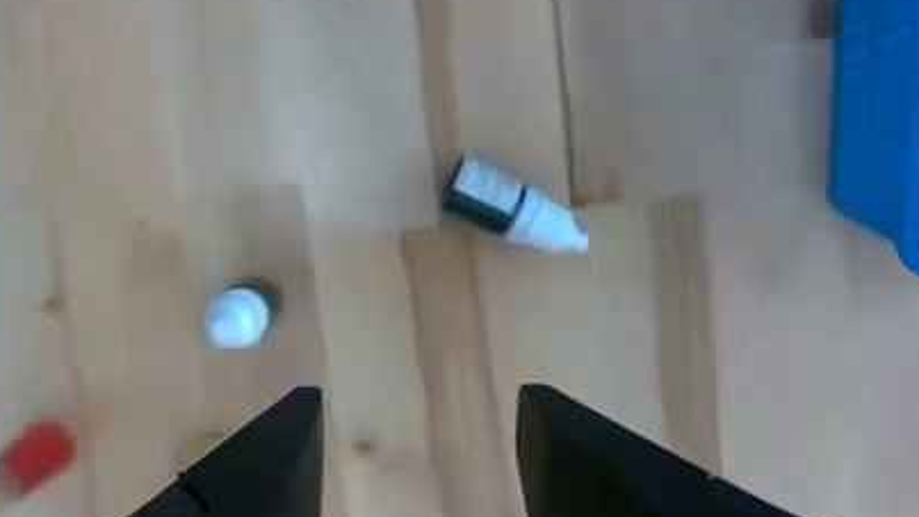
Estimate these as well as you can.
**Question:** Check whether the width of the white cap at (238,315) is under 3.1 cm. Yes or no?
**Answer:** Yes

**Question:** Estimate the camera's range to the white cap at (238,315). Report lengths in cm.
**Answer:** 21.6

